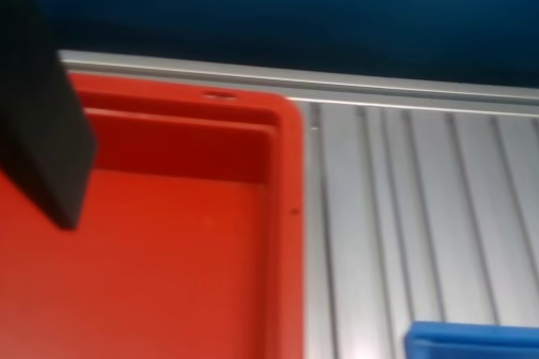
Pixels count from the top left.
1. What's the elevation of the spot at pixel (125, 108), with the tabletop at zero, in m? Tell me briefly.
Its height is 0.064 meters.
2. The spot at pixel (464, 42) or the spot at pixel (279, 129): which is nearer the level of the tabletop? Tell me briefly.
It's the spot at pixel (464, 42).
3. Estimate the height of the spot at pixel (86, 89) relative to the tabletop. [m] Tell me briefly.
Its height is 0.076 meters.
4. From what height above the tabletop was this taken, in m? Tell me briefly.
It's 0.403 meters up.
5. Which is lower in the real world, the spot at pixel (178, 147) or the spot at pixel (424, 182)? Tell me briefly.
It's the spot at pixel (424, 182).
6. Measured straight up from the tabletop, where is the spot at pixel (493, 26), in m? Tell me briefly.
It's 0.034 meters up.
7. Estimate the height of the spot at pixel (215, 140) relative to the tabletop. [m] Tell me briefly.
Its height is 0.046 meters.
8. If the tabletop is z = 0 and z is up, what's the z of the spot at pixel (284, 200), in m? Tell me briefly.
Its height is 0.078 meters.
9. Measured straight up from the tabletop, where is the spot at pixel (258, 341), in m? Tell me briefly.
It's 0.000 meters up.
